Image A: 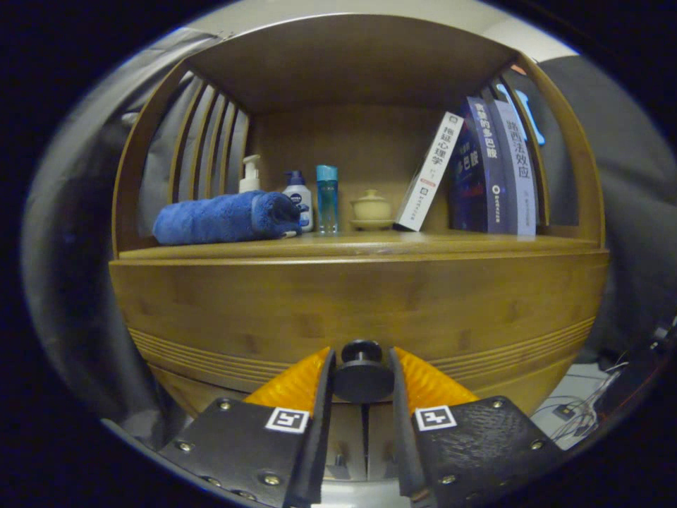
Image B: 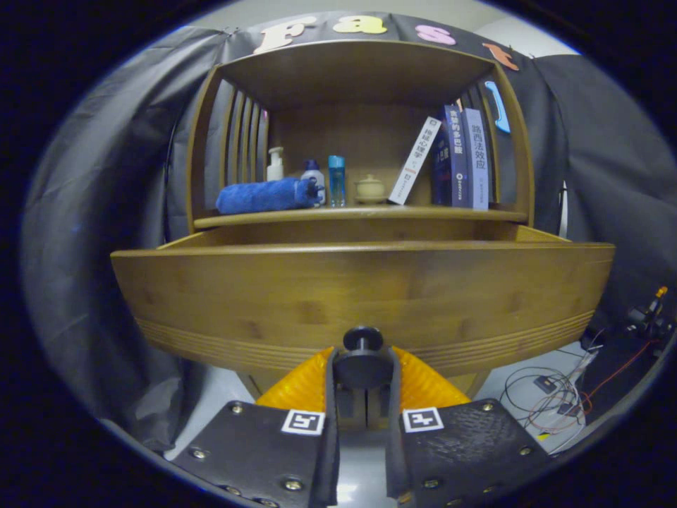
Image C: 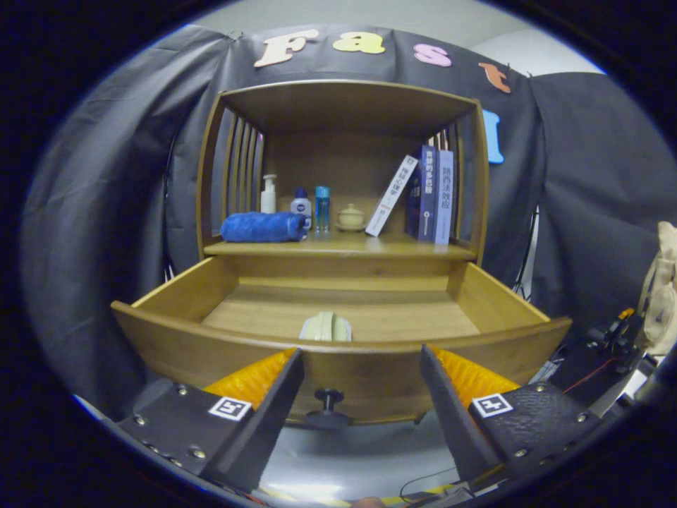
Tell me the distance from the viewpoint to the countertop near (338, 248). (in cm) Roughly 41.5 centimeters.
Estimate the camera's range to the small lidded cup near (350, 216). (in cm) Roughly 62.0 centimeters.
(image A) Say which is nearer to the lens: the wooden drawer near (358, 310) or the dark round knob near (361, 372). The dark round knob.
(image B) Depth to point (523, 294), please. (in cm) Roughly 12.7 centimeters.
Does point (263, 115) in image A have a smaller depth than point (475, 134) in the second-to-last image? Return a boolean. False
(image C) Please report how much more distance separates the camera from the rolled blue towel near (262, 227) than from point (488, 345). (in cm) Roughly 29.3 centimeters.
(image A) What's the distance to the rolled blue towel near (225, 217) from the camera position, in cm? Roughly 21.6 centimeters.
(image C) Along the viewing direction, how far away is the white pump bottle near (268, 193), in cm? Roughly 62.2 centimeters.
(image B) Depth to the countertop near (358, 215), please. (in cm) Roughly 30.0 centimeters.
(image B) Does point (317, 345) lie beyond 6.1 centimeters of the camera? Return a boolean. True
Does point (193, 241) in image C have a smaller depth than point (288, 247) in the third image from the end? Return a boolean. False
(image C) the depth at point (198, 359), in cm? Roughly 17.0 centimeters.
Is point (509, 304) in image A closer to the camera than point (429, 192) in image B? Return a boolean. True
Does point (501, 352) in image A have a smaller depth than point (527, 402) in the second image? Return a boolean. True
